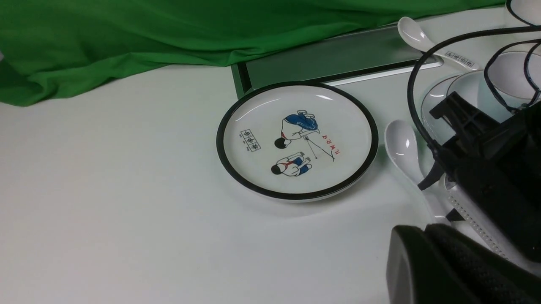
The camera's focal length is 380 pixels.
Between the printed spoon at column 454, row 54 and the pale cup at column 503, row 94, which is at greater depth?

Measured from the camera, the farther of the printed spoon at column 454, row 54 and the pale cup at column 503, row 94 is the printed spoon.

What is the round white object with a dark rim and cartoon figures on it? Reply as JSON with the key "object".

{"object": "plate"}

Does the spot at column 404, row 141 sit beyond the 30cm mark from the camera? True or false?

True

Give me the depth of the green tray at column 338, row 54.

Seen from the camera, the green tray at column 338, row 54 lies at a depth of 53.9cm.

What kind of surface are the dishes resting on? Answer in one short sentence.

They are on a plain white tabletop.

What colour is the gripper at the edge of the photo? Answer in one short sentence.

The gripper is black.

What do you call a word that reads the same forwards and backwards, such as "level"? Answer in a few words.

A palindrome

